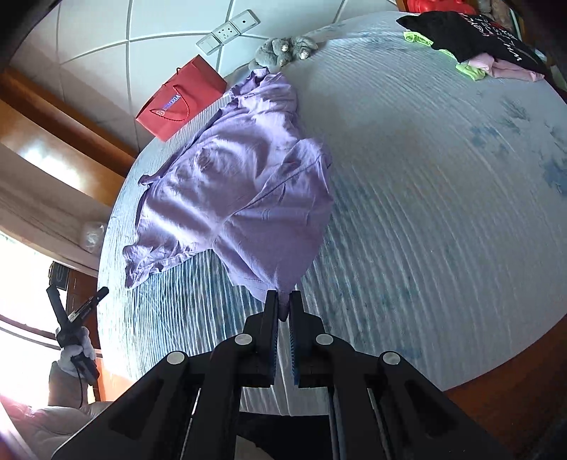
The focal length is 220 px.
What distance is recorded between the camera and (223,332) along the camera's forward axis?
23.8cm

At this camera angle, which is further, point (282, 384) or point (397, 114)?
point (397, 114)

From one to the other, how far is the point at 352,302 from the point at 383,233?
0.226 ft

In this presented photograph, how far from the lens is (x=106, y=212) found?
1128 mm

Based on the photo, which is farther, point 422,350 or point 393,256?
point 393,256

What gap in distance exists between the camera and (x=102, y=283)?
543 mm

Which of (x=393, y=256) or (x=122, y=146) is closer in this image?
(x=393, y=256)

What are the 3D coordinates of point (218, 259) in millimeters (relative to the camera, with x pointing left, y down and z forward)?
(83, 29, 277)

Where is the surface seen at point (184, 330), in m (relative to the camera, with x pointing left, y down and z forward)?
(0.143, 0.134, 0.274)

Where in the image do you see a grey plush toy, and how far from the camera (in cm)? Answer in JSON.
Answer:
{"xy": [284, 51], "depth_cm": 37.8}

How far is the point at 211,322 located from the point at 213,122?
417 millimetres

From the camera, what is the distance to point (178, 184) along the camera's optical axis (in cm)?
40.6

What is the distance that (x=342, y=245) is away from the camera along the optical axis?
8.05 inches

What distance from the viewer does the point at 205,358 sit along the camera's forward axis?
69mm

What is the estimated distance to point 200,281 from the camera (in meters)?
0.285

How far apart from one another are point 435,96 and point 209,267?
397mm

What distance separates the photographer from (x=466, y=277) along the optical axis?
13.4 centimetres

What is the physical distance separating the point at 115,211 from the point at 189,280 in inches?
26.21
